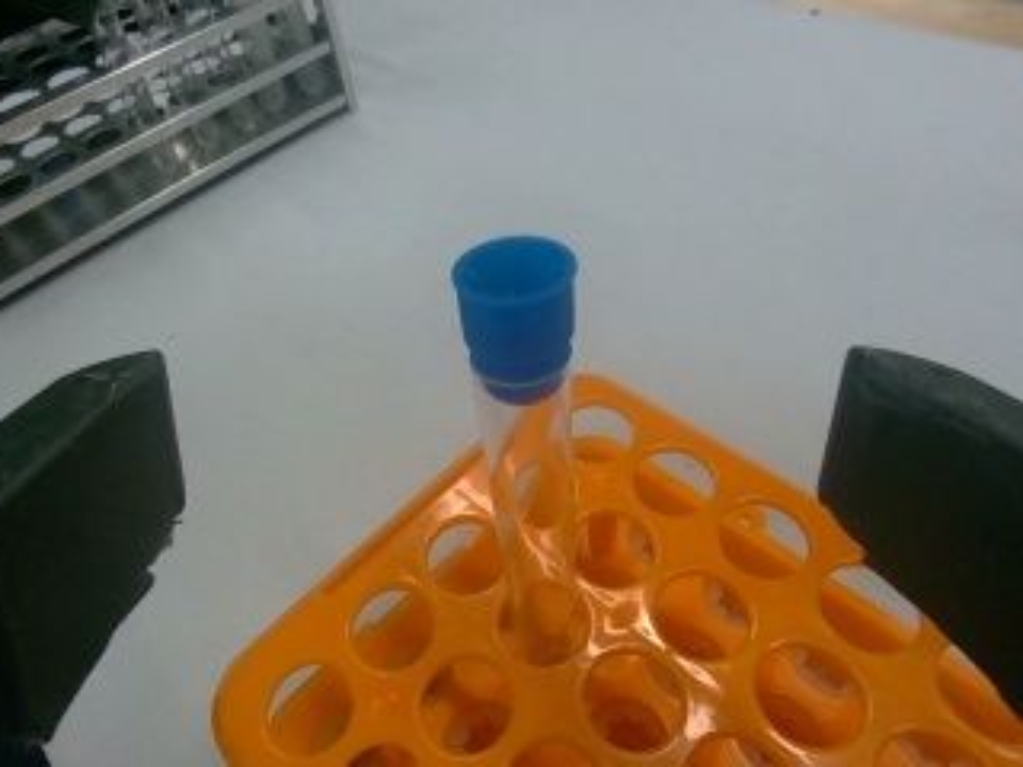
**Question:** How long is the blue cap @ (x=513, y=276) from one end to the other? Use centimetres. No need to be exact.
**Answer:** 2

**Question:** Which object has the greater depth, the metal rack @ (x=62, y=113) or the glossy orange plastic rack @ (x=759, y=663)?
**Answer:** metal rack

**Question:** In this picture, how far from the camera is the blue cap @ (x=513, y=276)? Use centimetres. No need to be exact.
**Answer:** 9

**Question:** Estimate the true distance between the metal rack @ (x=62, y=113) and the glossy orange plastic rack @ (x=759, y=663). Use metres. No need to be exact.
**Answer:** 0.33

